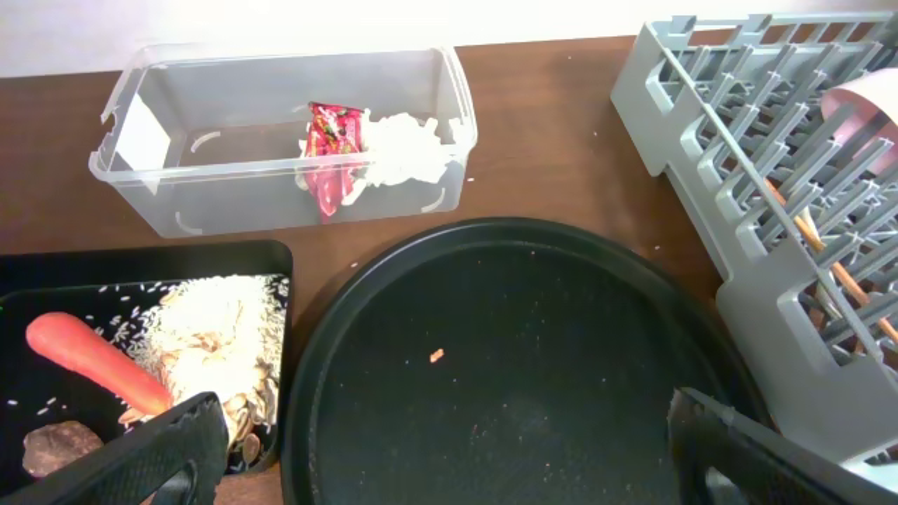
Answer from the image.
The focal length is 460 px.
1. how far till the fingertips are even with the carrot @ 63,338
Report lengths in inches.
Around 7.4 inches forward.
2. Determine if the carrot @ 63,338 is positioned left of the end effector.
Yes
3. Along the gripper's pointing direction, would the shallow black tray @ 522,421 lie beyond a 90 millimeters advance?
Yes
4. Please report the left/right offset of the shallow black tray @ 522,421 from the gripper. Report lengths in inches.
It's 2.2 inches to the right.
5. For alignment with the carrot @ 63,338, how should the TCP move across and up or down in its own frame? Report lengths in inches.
It's 10.8 inches to the left and 4.8 inches down in the gripper's frame.
